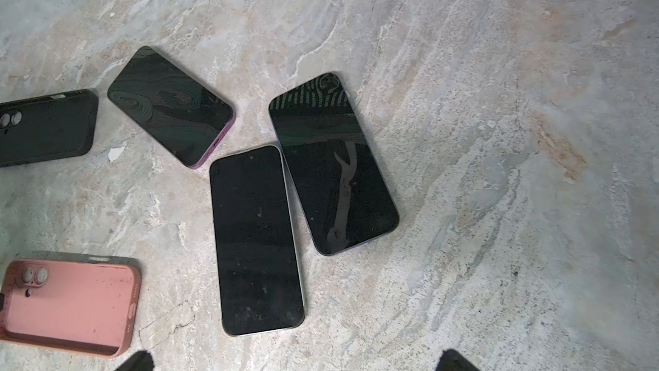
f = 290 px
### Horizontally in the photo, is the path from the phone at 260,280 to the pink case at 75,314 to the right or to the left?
Left

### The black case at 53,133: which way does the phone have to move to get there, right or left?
Left

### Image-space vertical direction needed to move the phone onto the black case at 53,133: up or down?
Up

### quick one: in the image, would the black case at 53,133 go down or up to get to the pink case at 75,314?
Down

